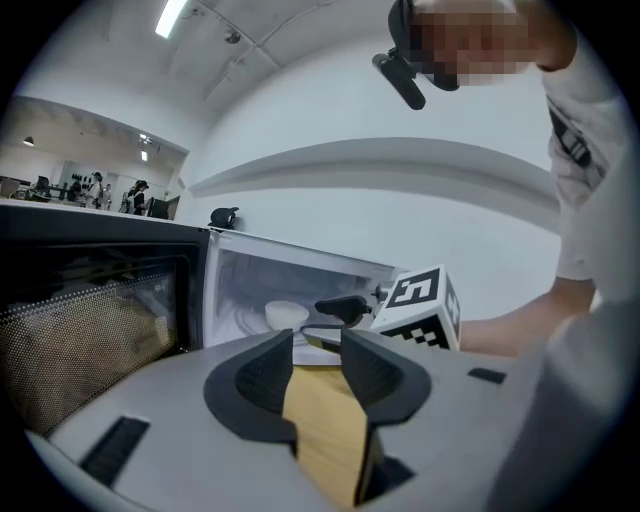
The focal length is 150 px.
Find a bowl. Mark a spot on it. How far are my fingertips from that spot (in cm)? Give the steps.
Where the fingertips would meet: at (330, 325), depth ≈ 11.0 cm
Bowl: at (283, 313), depth ≈ 32.2 cm
Ahead = object depth - fingertip depth = 32.2 - 11.0 = 21.2 cm
Right of the fingertips ≈ -9.0 cm
Down from the fingertips ≈ 7.6 cm
Total distance = sqrt(ahead^2 + right^2 + down^2) = sqrt(21.2^2 + (-9.0)^2 + 7.6^2) = 24.3 cm
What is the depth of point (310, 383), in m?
0.248
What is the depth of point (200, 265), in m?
0.194
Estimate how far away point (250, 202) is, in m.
1.150
